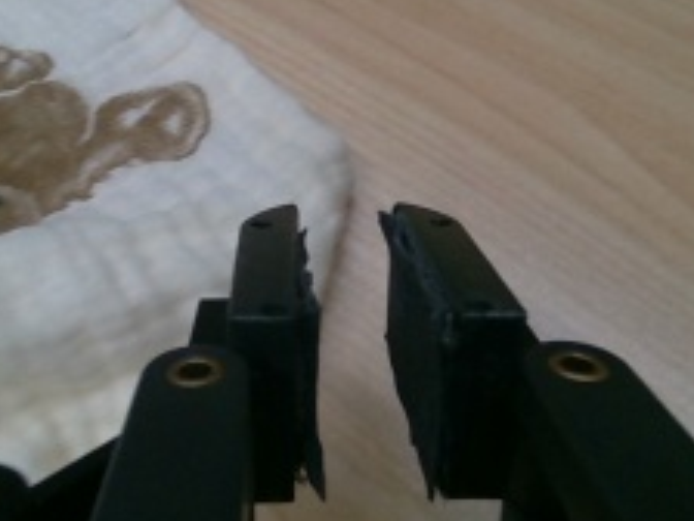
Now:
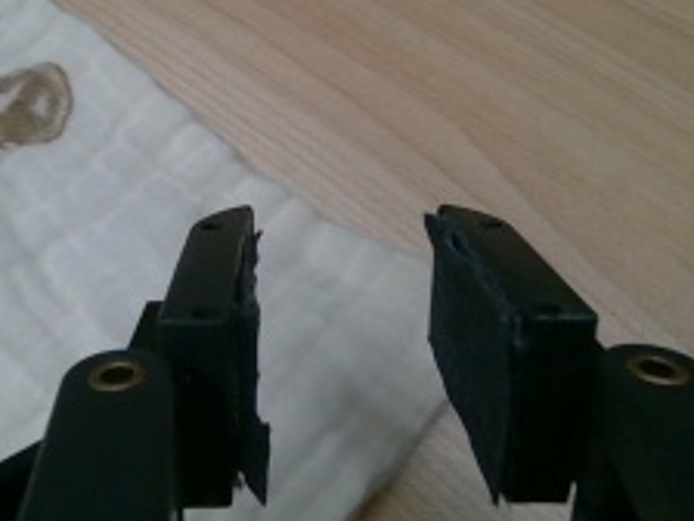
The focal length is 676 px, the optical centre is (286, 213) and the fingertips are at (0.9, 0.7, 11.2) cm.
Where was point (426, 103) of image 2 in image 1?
[538, 85]
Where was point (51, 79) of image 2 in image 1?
[188, 98]
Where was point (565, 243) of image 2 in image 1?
out of view
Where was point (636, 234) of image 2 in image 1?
out of view
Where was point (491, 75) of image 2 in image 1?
[603, 52]
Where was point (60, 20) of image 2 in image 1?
[200, 36]
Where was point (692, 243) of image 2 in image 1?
out of view
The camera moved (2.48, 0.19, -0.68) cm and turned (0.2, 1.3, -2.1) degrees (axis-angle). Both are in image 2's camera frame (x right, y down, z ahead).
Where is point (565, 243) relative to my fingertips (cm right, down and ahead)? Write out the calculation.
Match in image 1: out of view, so can't triangulate
Depth: about 15.1 cm
Right of the camera = (x - centre x) * depth / focal length = (565 - 286) * 15.1 / 676 = 6.2 cm
Down from the camera = (y - centre y) * depth / focal length = (243 - 213) * 15.1 / 676 = 0.7 cm
From the fingertips = (right, down, depth) - fingertips = (6.2, 0.7, 15.1) - (0.9, 0.7, 11.2) = (5.3, 0.0, 3.9) cm
Between the fingers? no
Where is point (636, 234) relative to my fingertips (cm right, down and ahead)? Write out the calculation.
Match in image 1: out of view, so can't triangulate
Depth: about 15.2 cm
Right of the camera = (x - centre x) * depth / focal length = (636 - 286) * 15.2 / 676 = 7.9 cm
Down from the camera = (y - centre y) * depth / focal length = (234 - 213) * 15.2 / 676 = 0.5 cm
From the fingertips = (right, down, depth) - fingertips = (7.9, 0.5, 15.2) - (0.9, 0.7, 11.2) = (7.0, -0.2, 4.0) cm
Between the fingers? no
